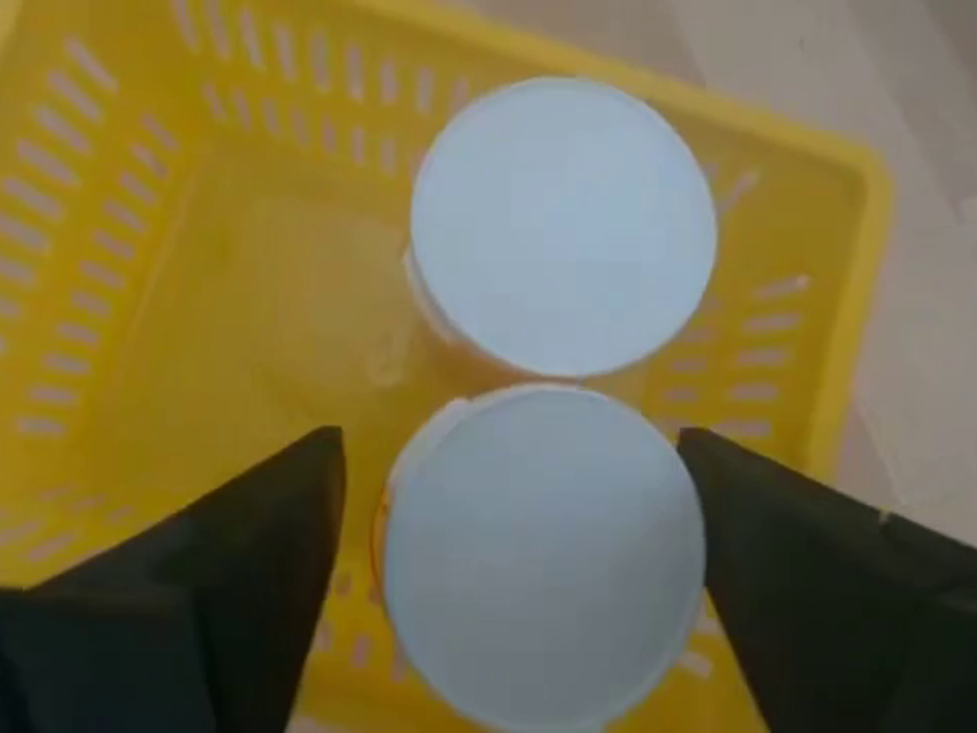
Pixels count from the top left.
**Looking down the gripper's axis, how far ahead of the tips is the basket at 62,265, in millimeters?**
33 millimeters.

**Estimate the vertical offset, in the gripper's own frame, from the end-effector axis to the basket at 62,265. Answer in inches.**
1 inch up.

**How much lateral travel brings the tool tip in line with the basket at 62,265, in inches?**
3 inches to the left.

